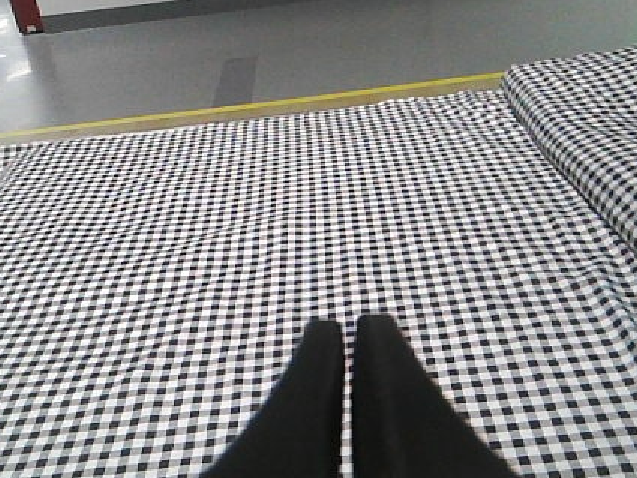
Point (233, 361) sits 86.2 cm from the camera.
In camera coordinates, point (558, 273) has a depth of 90.0 cm.
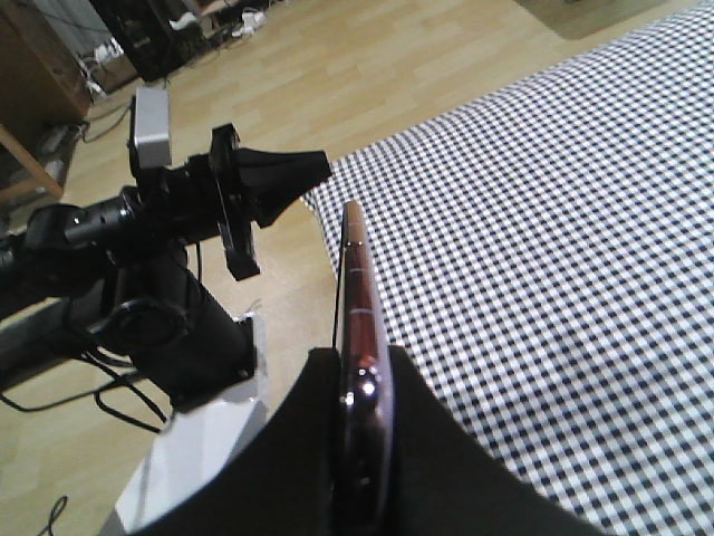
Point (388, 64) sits 249.0 cm from the camera.
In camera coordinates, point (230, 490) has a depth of 6.7 cm.
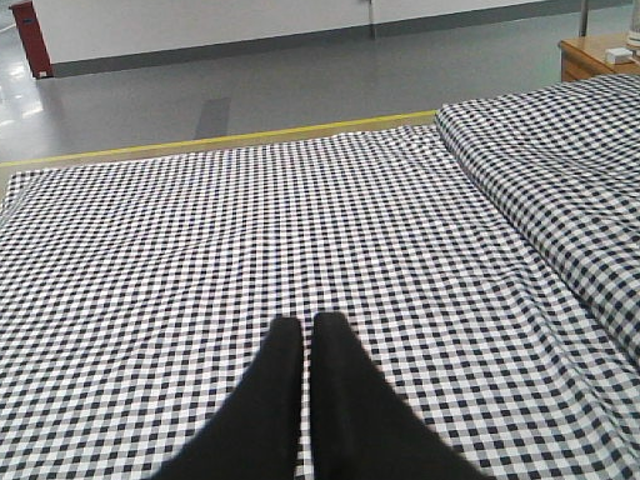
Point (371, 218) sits 111.6 cm from the camera.
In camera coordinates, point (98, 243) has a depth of 116.9 cm.
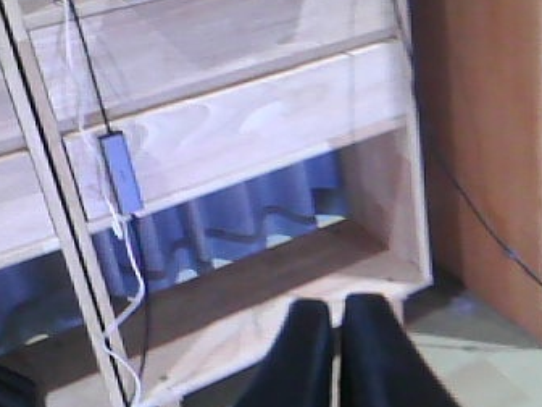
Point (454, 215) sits 160.1 cm from the camera.
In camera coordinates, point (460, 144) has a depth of 147.9 cm.
